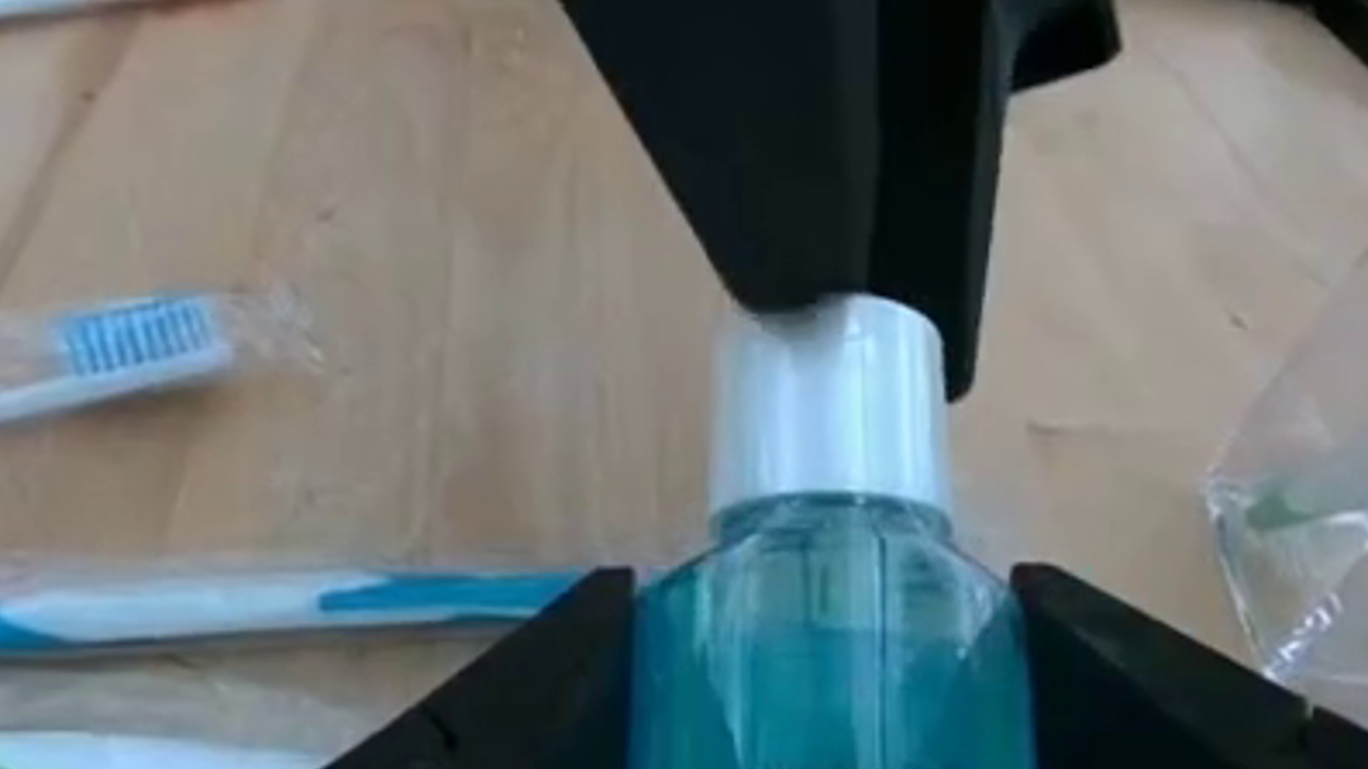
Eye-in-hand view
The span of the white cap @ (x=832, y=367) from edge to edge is 2cm.
